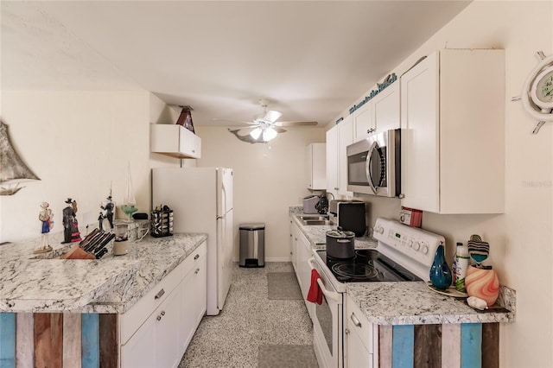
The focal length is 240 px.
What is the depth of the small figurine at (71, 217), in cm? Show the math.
Edge pixels: (70, 197), (71, 242)
Real span ≈ 34.6 cm
Apparent span = √((71 - 70)² + (242 - 197)²) = 45 px
Depth = focal length · real span / apparent span = 240 · 34.6 / 45 = 184.5 cm
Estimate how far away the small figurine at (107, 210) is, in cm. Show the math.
Edge pixels: (110, 195), (110, 228)
Real span ≈ 30.9 cm
Apparent span = 228 - 195 = 33 px
Depth = focal length · real span / apparent span = 240 · 30.9 / 33 = 224.7 cm
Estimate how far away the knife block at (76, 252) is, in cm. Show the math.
Edge pixels: (61, 257), (95, 257)
Real span ≈ 21.2 cm
Apparent span = 95 - 61 = 34 px
Depth = focal length · real span / apparent span = 240 · 21.2 / 34 = 149.6 cm
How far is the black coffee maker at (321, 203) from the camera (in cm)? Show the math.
Edge pixels: (321, 194), (321, 214)
Real span ≈ 33.2 cm
Apparent span = 214 - 194 = 20 px
Depth = focal length · real span / apparent span = 240 · 33.2 / 20 = 398.4 cm
